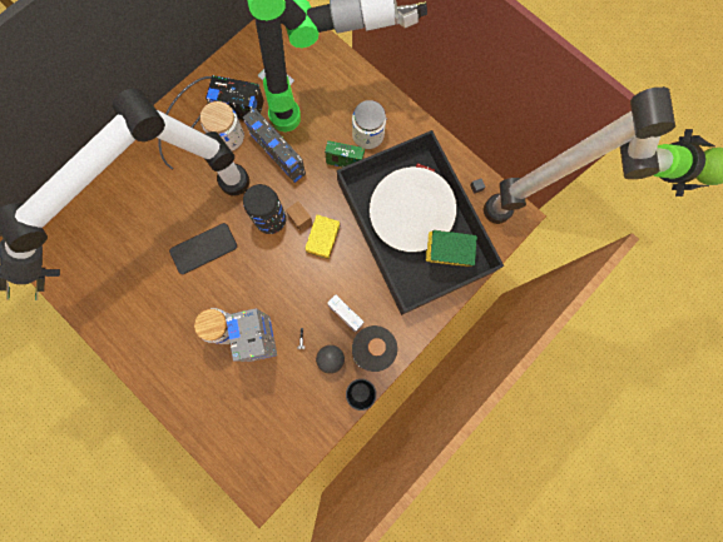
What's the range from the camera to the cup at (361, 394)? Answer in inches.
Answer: Approx. 43.1 inches.
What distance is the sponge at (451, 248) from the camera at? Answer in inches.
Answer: Approx. 42.2 inches.
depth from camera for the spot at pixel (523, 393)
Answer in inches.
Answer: Approx. 71.7 inches.
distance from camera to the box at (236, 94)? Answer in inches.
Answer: Approx. 45.6 inches.
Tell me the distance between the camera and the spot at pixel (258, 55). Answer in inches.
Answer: Approx. 50.0 inches.
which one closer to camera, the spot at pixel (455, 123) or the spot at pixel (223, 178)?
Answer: The spot at pixel (223, 178).
